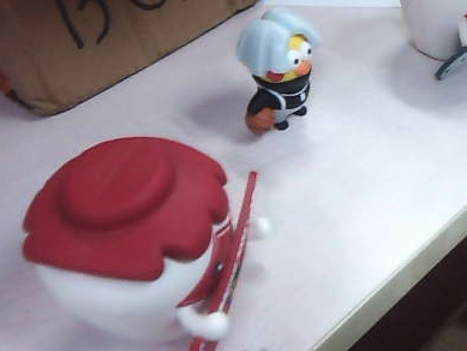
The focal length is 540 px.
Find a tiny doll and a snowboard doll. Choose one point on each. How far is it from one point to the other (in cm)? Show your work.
Tiny doll: at (280, 81), depth ~ 26.3 cm
Snowboard doll: at (131, 231), depth ~ 16.1 cm
Gap across the image ~ 6.9 cm
Depth gap = 26.3 - 16.1 = 10.2 cm
Straight-line distance = sqrt(gap across the image**2 + depth gap**2) = sqrt(6.9**2 + 10.2**2) = 12.3 cm
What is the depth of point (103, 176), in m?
0.171
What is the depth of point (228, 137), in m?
0.293
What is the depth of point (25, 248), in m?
0.168
